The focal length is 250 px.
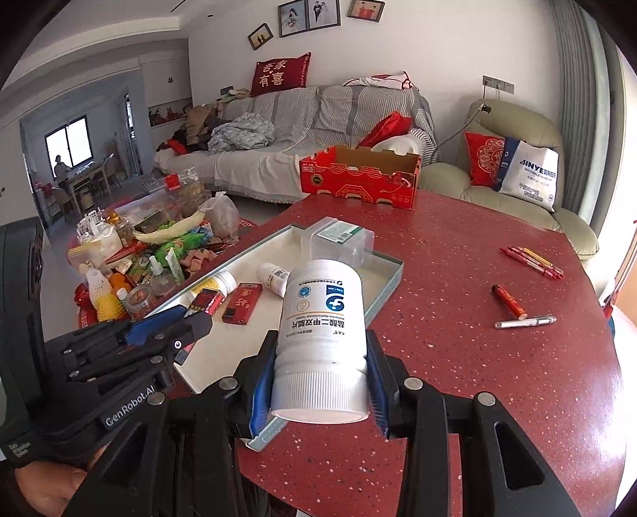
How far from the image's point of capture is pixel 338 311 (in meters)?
0.095

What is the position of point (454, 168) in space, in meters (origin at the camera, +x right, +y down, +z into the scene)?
(0.694, -0.477, 1.083)

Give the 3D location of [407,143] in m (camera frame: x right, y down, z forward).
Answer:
(0.417, -0.550, 1.027)

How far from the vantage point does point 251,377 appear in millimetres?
77

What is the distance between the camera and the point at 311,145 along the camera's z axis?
1.720 m

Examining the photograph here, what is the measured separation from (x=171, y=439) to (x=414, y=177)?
1.855 feet

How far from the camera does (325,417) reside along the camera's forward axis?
0.077m

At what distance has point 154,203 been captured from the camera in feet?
2.376

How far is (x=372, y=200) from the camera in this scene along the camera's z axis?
576 mm

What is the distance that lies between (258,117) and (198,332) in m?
2.264

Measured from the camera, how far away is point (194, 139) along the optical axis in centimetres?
211.0

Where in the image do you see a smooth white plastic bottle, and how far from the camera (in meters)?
(322, 340), 0.087 meters

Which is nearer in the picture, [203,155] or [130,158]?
[203,155]

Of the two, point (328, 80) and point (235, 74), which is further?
point (235, 74)

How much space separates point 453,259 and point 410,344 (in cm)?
20.6

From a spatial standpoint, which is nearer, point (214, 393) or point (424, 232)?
point (214, 393)

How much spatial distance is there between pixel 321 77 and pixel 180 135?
5.197 feet

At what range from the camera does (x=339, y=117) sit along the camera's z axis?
1.653 m
